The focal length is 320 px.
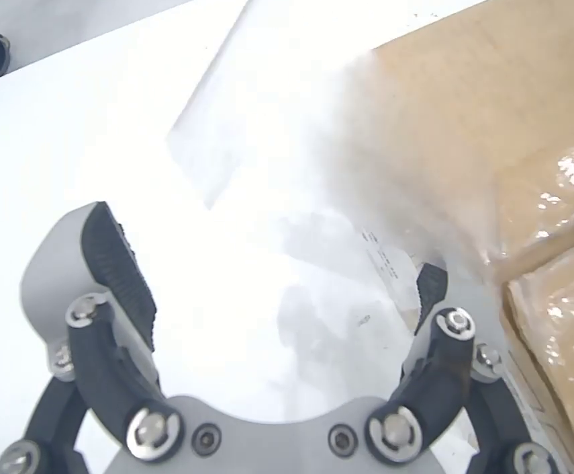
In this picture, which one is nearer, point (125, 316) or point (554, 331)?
point (125, 316)

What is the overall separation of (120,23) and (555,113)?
1532 millimetres

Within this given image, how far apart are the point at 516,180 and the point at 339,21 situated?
0.324 metres

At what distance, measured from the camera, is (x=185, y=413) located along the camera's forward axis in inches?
2.52

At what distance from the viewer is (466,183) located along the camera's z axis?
135 millimetres

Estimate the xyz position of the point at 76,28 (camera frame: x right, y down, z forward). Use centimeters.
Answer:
(-87.4, -85.7, 119.7)

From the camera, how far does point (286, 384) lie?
0.277 m

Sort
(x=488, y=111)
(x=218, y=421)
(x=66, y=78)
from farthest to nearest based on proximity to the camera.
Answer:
(x=66, y=78) → (x=488, y=111) → (x=218, y=421)

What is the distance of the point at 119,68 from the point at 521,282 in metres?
0.458

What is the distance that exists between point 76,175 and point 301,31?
0.311 meters

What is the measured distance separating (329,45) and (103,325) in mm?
378

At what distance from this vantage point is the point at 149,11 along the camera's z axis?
1174 mm

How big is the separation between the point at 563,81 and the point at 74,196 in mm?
419

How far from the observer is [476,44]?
0.150m

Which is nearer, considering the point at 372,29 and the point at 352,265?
the point at 352,265

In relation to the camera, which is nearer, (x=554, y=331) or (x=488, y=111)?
(x=554, y=331)

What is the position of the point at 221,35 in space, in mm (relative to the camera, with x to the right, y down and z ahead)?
(-80, -248, 373)

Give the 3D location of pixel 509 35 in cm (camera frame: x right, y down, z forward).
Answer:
(11.3, -10.1, 15.0)

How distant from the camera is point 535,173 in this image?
0.437 ft

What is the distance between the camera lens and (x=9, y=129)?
37.4cm

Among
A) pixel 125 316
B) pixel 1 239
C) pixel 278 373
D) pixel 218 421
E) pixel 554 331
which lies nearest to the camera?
pixel 218 421

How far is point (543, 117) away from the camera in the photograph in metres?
0.139

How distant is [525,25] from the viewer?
15.1 centimetres
